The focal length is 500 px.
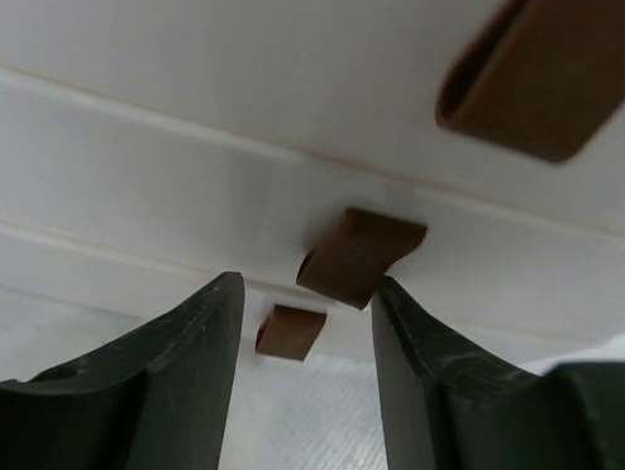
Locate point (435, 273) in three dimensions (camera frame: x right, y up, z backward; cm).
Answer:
(3.5, -1.1, -13.9)

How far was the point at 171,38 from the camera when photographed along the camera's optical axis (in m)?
0.080

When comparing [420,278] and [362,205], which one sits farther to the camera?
[420,278]

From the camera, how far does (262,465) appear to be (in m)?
0.216

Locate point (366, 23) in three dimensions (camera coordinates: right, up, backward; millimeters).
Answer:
(8, 31, -73)

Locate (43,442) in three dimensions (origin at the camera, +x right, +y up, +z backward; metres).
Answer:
(-0.028, -0.022, -0.052)

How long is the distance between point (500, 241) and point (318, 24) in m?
0.072

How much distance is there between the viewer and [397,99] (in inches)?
3.32

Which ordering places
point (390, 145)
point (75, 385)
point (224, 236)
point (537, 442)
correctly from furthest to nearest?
point (224, 236) → point (390, 145) → point (75, 385) → point (537, 442)

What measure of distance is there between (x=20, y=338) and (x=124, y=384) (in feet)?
0.559

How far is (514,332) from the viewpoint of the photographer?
0.175 m

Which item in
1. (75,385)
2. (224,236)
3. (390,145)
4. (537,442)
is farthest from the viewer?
(224,236)

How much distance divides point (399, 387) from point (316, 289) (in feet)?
0.170

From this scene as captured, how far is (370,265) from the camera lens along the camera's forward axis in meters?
0.128

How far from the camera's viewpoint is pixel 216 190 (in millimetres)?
117

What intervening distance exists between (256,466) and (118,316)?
0.089 meters

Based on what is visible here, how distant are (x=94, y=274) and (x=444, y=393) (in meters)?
0.149

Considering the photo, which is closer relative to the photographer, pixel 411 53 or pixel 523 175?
pixel 411 53

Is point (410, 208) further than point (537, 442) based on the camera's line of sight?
Yes

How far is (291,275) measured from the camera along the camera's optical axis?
15.5 cm

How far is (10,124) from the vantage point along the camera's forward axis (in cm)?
10.5

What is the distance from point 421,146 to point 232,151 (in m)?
0.038

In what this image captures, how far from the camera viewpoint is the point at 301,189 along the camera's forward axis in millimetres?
111
